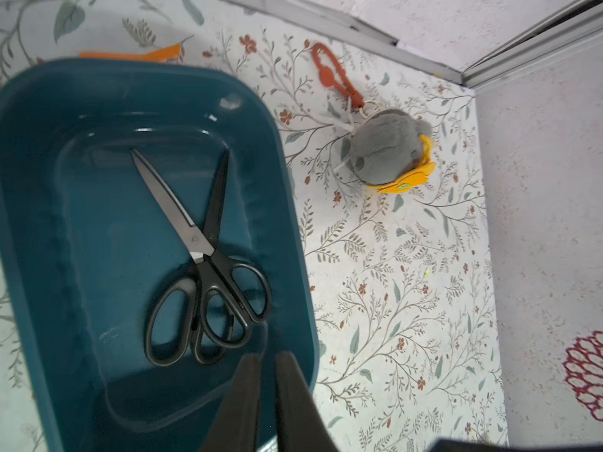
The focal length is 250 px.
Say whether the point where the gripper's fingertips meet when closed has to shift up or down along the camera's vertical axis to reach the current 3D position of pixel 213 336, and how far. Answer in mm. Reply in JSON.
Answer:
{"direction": "down", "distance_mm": 33}

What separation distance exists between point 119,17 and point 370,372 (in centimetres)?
41.8

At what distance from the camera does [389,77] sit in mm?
378

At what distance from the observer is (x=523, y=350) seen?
541 mm

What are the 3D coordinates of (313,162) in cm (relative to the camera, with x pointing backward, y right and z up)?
(-28.9, 1.1, 6.7)

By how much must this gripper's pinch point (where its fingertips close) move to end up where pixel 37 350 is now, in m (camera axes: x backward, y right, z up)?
(-0.020, -0.125, -0.010)

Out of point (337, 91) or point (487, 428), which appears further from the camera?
point (487, 428)

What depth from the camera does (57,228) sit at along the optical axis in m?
0.160

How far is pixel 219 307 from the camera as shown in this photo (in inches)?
8.77

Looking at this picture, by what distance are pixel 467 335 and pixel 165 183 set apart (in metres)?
0.513

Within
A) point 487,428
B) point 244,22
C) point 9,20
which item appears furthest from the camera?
point 487,428

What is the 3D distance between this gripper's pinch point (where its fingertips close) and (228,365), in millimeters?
156

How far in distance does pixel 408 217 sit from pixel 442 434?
31.0cm

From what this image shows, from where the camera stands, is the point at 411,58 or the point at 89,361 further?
the point at 411,58

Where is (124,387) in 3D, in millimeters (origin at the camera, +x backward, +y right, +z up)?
(-179, -134, -115)

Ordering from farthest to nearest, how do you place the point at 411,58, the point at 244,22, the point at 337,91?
the point at 411,58
the point at 337,91
the point at 244,22

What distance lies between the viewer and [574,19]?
43.5cm

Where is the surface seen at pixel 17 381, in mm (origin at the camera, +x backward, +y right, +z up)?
(-143, -182, -94)

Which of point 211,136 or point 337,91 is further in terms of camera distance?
point 337,91

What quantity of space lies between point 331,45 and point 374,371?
1.257ft

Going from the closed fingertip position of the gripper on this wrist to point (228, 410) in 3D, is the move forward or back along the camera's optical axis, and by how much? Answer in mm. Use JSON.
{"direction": "back", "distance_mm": 34}

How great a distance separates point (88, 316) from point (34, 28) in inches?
7.61

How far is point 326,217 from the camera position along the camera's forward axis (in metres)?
0.296

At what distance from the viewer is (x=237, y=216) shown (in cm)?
23.4

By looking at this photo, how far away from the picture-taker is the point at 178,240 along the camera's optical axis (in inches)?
8.08

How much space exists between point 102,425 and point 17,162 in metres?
0.175

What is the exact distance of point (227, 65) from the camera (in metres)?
0.236
